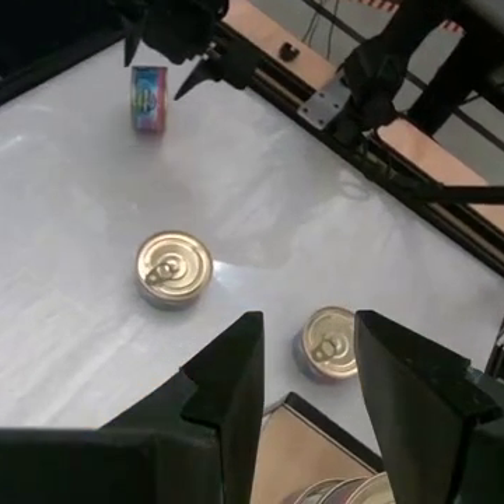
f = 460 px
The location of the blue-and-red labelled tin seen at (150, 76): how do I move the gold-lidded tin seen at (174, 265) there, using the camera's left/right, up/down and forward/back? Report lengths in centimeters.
4.4 to the left; 23.7 up; 6.5 forward
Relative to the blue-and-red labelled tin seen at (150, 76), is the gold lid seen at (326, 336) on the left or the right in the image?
right
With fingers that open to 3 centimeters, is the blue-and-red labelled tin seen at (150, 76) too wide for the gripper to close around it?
yes
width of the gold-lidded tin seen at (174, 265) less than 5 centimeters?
no
